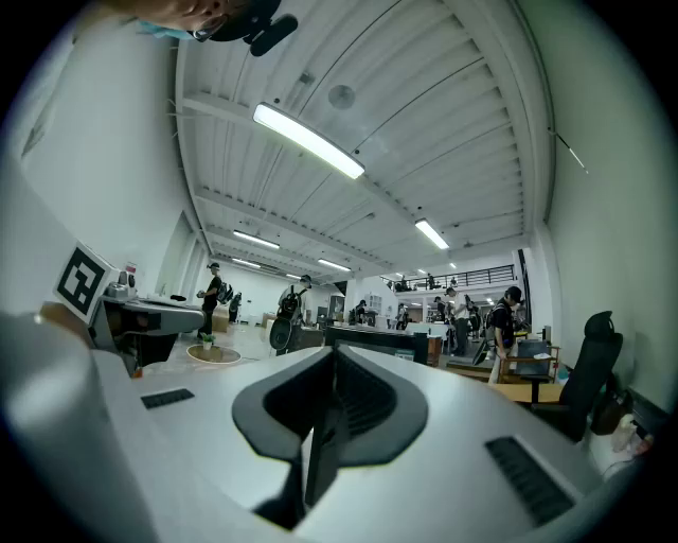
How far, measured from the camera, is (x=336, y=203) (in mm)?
2614

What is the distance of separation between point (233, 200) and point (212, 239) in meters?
2.79

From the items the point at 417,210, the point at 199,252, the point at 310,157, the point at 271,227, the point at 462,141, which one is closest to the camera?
the point at 462,141

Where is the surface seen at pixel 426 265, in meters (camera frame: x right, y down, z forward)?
(2.327, -0.050, 4.014)

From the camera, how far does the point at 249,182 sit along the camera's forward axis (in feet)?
7.39

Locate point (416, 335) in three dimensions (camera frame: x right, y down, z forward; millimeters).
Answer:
(265, 236, 497)

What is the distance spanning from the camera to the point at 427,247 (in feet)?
11.81

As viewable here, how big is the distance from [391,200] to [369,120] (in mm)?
1207

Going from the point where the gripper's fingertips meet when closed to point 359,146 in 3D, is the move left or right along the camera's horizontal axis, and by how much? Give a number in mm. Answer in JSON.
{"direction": "right", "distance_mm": 231}

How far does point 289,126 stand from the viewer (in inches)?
43.26

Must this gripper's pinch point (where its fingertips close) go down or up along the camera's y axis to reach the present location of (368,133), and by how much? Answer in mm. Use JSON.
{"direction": "up", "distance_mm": 1495}

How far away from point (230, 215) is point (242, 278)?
2.54 metres

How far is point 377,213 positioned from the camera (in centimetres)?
273.5

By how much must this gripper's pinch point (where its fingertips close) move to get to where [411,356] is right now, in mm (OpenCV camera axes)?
(252, 255, 375)

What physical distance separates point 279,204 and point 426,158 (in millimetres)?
2493

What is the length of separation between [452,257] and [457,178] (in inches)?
93.49

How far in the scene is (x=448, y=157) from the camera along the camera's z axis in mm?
1454

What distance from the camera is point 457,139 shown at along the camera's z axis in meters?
1.21

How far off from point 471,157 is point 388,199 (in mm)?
1253

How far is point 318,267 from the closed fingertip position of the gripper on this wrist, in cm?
520.3

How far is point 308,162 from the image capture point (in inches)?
73.62

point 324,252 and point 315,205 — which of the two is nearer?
point 315,205

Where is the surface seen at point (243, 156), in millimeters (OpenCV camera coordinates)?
(-1341, -1535, 1745)

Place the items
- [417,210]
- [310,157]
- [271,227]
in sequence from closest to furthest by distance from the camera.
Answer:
[310,157]
[417,210]
[271,227]

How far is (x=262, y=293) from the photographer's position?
524.9 centimetres

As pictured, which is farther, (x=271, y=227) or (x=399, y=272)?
(x=399, y=272)

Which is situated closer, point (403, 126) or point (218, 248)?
point (403, 126)
